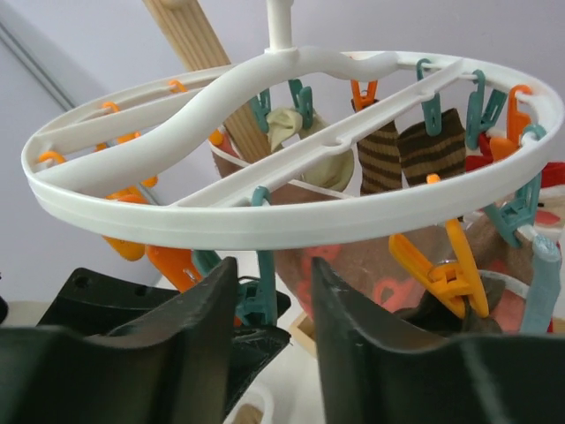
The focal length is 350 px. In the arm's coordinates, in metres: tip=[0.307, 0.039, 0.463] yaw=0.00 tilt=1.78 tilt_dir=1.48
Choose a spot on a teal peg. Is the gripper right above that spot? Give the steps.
Teal peg: pixel (262, 296)
Spot straight below the gripper: (273, 261)
Error right in the picture ≈ -0.013 m
Error up in the picture ≈ -0.004 m
Picture right, in the arm's axes = (cos(yaw), sin(yaw)) = (cos(0.00), sin(0.00)) = (1.000, 0.000)
Picture up, in the arm's axes = (-sin(yaw), cos(yaw)) = (0.000, 1.000)
Move = error right * picture right + error up * picture up = -0.013 * (1.000, 0.000) + (-0.004) * (0.000, 1.000) = (-0.013, -0.004) m
New position = tip + move = (0.307, 0.039) + (-0.013, -0.004) = (0.294, 0.035) m
Length of the move = sqrt((-0.013)^2 + (-0.004)^2) = 0.014 m
Lined up (within 0.02 m)? 0.014 < 0.02, so yes
